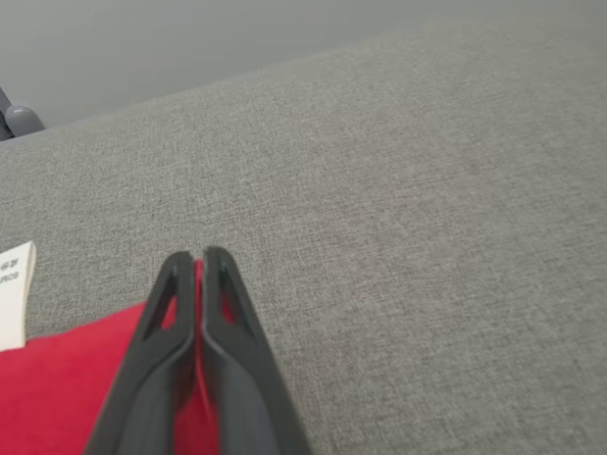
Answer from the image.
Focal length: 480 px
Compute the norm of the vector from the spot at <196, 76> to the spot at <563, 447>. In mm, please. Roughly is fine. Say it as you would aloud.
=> Five hundred twenty-four millimetres.
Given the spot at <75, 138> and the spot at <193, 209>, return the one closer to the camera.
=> The spot at <193, 209>.
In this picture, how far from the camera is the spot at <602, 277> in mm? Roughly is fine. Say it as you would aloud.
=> One hundred seventy-seven millimetres.
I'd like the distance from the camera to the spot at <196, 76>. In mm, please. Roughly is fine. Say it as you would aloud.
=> Five hundred sixty-seven millimetres.
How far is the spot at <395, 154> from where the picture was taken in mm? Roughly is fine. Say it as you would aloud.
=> Two hundred twenty-four millimetres.
